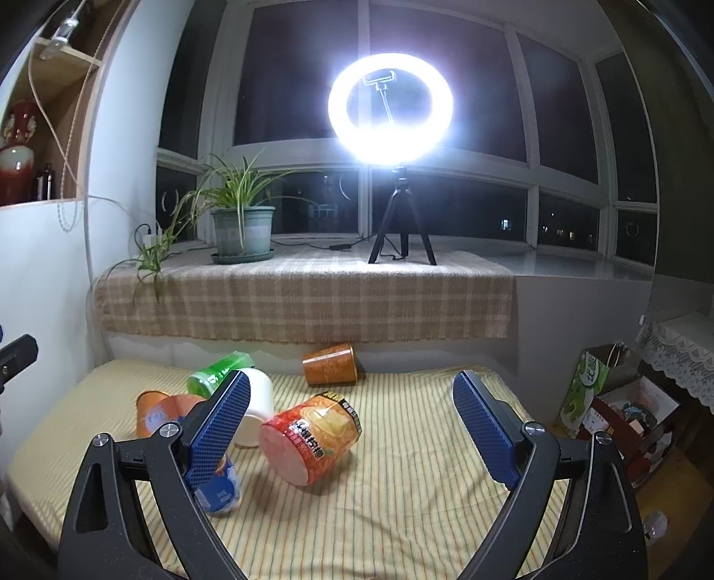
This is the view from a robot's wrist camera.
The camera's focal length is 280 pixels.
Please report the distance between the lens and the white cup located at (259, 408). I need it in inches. about 12.0 inches
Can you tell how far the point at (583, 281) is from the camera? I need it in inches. about 18.7 inches
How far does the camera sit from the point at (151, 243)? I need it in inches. about 24.7 inches
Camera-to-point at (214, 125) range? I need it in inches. about 39.4 inches
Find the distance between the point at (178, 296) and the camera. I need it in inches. about 18.2 inches
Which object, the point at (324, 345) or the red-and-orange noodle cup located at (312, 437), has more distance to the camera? the point at (324, 345)
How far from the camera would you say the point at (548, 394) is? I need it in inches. about 22.5 inches
